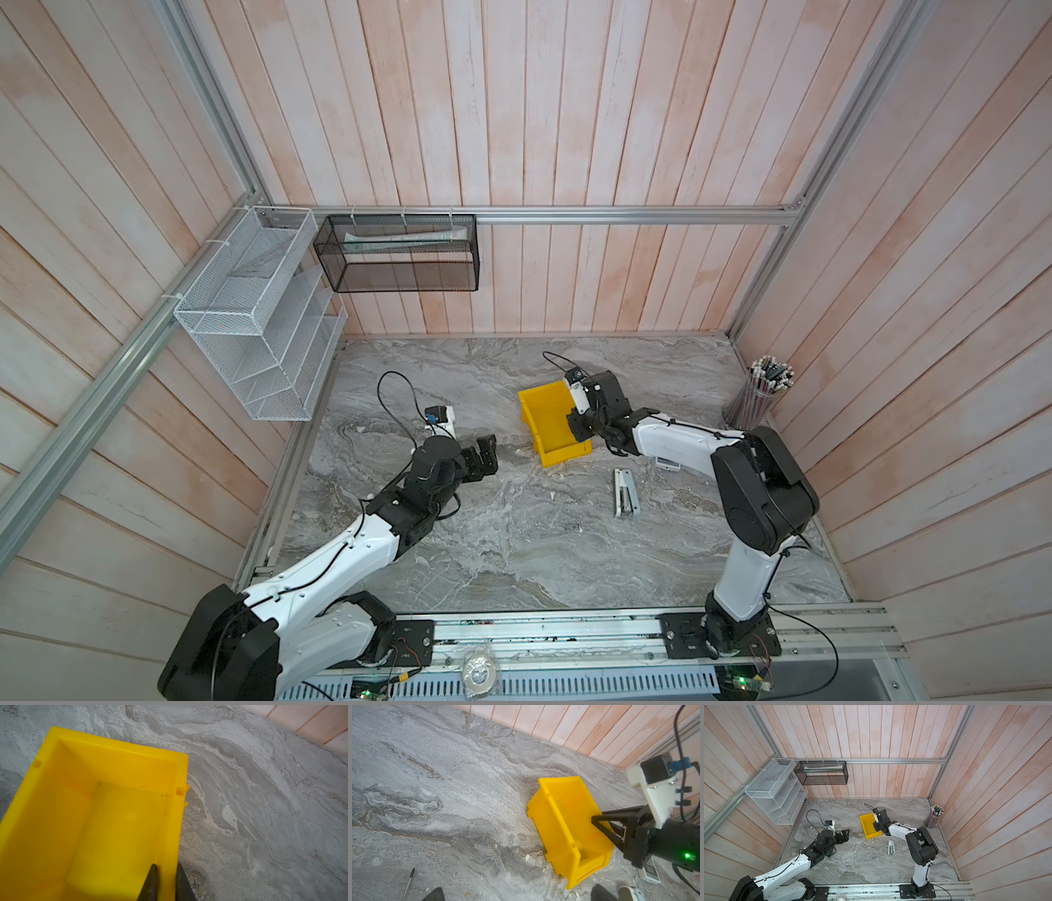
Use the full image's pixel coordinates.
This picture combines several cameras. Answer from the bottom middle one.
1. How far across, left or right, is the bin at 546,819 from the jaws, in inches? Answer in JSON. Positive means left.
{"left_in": -2.2}
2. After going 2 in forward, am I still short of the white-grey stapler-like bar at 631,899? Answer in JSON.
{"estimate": true}
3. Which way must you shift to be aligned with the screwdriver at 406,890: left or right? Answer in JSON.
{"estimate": "left"}
